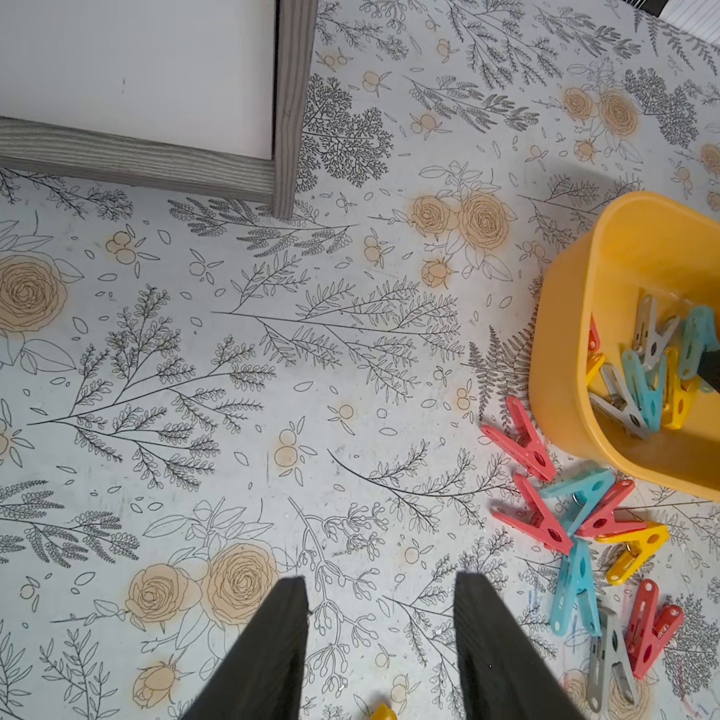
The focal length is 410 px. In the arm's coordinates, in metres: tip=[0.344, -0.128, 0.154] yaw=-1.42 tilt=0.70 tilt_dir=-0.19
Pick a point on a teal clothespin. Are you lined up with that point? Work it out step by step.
Teal clothespin: at (574, 581)
Spot straight below the gripper: (305, 504)
Offset right in the picture ~ 0.168 m
Offset up in the picture ~ -0.050 m
Picture right, in the arm's axes = (cos(yaw), sin(yaw)) = (cos(-1.42), sin(-1.42)) = (0.150, -0.989)
Picture up, in the arm's axes = (-sin(yaw), cos(yaw)) = (0.989, 0.150)
Move = offset right * picture right + offset up * picture up = 0.168 * (0.150, -0.989) + (-0.050) * (0.989, 0.150) = (-0.024, -0.174) m
New position = tip + move = (0.344, -0.128) + (-0.024, -0.174) = (0.320, -0.302) m
Length of the move = sqrt((-0.024)**2 + (-0.174)**2) = 0.176 m
Lined up (within 0.02 m)? 0.176 >= 0.02, so no
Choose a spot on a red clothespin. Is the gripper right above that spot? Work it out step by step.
Red clothespin: at (654, 628)
Spot straight below the gripper: (305, 504)
Offset right in the picture ~ 0.235 m
Offset up in the picture ~ -0.085 m
Picture right, in the arm's axes = (cos(yaw), sin(yaw)) = (cos(-1.42), sin(-1.42)) = (0.150, -0.989)
Picture up, in the arm's axes = (-sin(yaw), cos(yaw)) = (0.989, 0.150)
Move = offset right * picture right + offset up * picture up = 0.235 * (0.150, -0.989) + (-0.085) * (0.989, 0.150) = (-0.049, -0.245) m
New position = tip + move = (0.344, -0.128) + (-0.049, -0.245) = (0.295, -0.373) m
Length of the move = sqrt((-0.049)**2 + (-0.245)**2) = 0.250 m
Lined up (within 0.02 m)? 0.250 >= 0.02, so no
